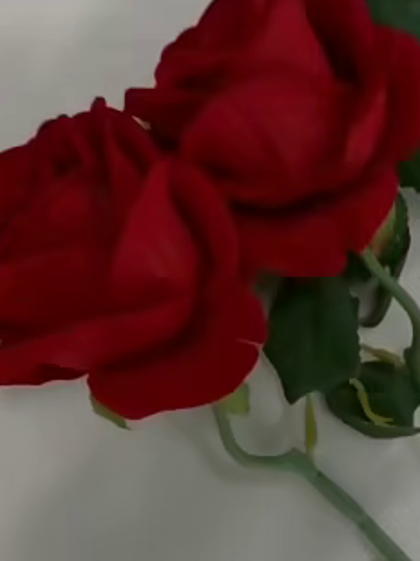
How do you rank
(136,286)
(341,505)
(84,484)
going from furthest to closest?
1. (341,505)
2. (84,484)
3. (136,286)

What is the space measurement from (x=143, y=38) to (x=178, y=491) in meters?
0.16

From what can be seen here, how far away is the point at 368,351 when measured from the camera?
0.28m

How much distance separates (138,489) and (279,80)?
135 mm

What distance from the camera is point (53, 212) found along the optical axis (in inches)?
6.53

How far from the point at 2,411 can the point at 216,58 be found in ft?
0.39

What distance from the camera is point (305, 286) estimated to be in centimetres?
22.9

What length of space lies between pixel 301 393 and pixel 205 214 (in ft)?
0.31

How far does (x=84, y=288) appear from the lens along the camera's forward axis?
162 mm

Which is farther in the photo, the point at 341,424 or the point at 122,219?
the point at 341,424

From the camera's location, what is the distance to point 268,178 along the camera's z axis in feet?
0.58

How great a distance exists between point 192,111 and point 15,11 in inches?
3.46

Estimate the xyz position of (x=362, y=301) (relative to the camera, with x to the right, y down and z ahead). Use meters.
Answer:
(0.057, 0.008, 0.270)

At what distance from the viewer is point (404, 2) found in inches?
9.29

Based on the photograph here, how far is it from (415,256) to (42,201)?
6.94 inches

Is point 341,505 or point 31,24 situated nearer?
point 31,24

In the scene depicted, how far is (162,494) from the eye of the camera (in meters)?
0.23

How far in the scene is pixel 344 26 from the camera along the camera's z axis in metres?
0.18

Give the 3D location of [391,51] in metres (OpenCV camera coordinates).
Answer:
(0.046, -0.059, 0.185)

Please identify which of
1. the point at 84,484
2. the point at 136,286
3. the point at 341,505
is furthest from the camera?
the point at 341,505

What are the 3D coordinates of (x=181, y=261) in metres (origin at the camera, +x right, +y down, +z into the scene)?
(-0.007, -0.004, 0.164)

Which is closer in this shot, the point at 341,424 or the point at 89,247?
the point at 89,247

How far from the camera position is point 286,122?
0.578 feet
